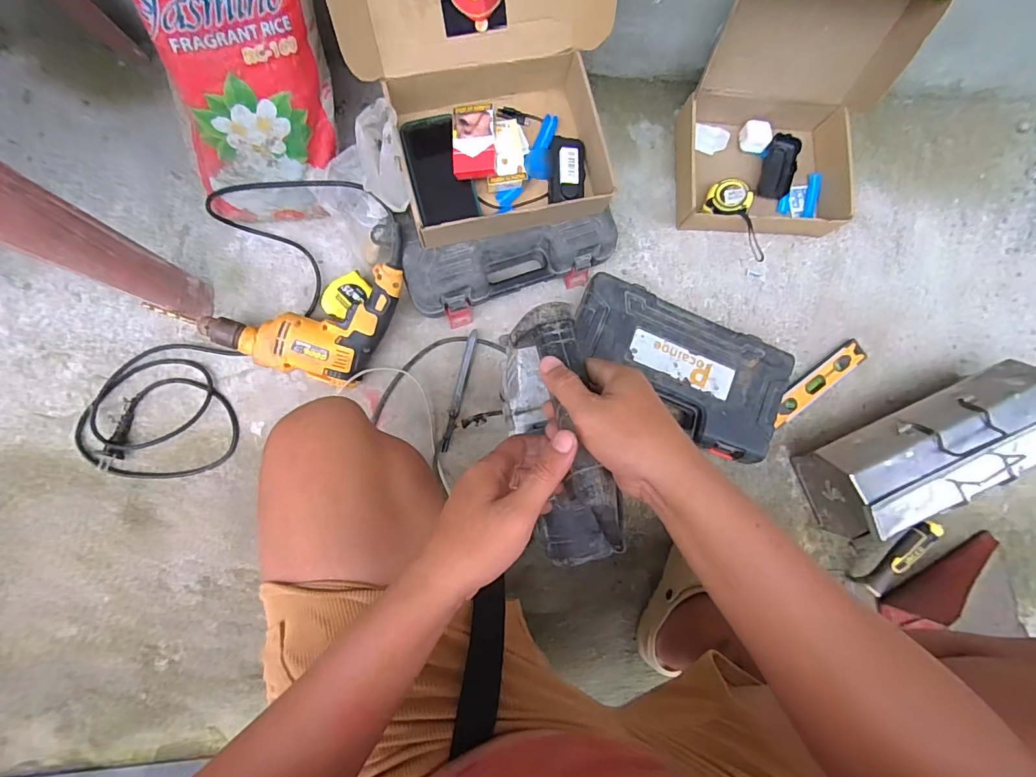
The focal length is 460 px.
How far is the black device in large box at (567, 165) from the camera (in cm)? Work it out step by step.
Edges: (567, 137), (567, 201)
True size across the line of sight ≈ 9.0 cm
Apparent size = 201 - 137 = 64 px
Depth = focal length * true size / apparent size = 460 * 9.0 / 64 = 64.7 cm
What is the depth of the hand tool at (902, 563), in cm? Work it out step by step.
Edges: (935, 522), (870, 590)
True size across the line of sight ≈ 14.4 cm
Apparent size = sqrt((935 - 870)^2 + (590 - 522)^2) = 94 px
Depth = focal length * true size / apparent size = 460 * 14.4 / 94 = 70.5 cm
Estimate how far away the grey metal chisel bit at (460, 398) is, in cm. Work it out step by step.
Edges: (474, 329), (444, 453)
True size across the line of sight ≈ 20.2 cm
Apparent size = sqrt((474 - 444)^2 + (453 - 329)^2) = 128 px
Depth = focal length * true size / apparent size = 460 * 20.2 / 128 = 72.6 cm
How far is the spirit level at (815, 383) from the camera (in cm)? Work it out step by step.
Edges: (773, 424), (863, 350)
True size across the line of sight ≈ 19.8 cm
Apparent size = sqrt((863 - 773)^2 + (424 - 350)^2) = 117 px
Depth = focal length * true size / apparent size = 460 * 19.8 / 117 = 77.8 cm
